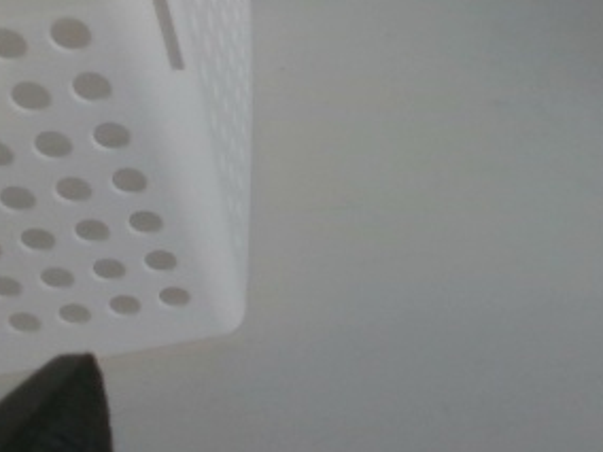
> Can you tell how far the spot at <593, 300> is from the camera? (in centimeters)
28.6 cm
> Can you tell how far the spot at <94, 342> is from the camera? (in centimeters)
31.3 cm
> Can you tell how far the spot at <533, 9> is from the camera? (in centimeters)
43.1 cm
